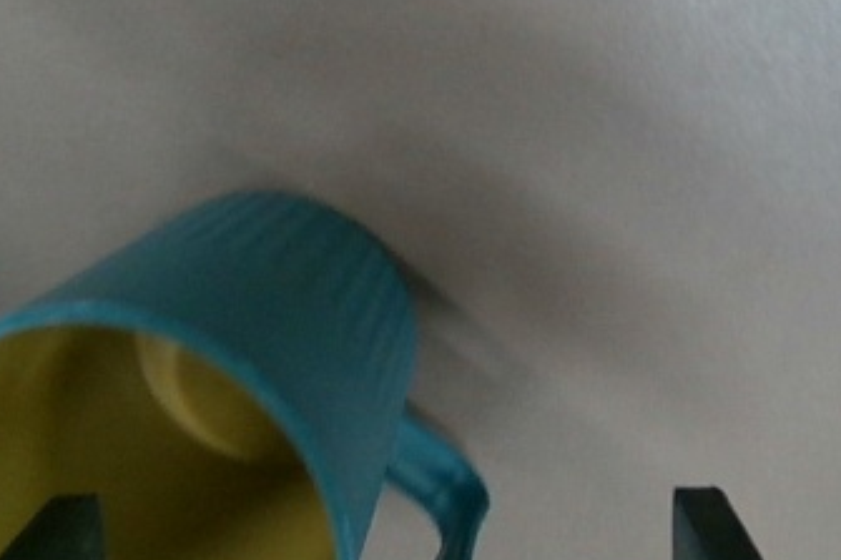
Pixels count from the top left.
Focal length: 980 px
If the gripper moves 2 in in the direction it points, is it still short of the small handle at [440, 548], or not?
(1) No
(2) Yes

2

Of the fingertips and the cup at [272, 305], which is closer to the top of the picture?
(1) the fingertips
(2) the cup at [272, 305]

2

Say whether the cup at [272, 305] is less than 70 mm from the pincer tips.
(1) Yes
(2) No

1

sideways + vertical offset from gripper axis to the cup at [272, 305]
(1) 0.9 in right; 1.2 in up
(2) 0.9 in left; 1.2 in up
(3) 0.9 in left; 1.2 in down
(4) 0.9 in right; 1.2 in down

2

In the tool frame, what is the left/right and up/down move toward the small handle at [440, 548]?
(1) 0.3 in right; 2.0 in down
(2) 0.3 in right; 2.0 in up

1

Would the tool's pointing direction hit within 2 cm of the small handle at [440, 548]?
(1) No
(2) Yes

1

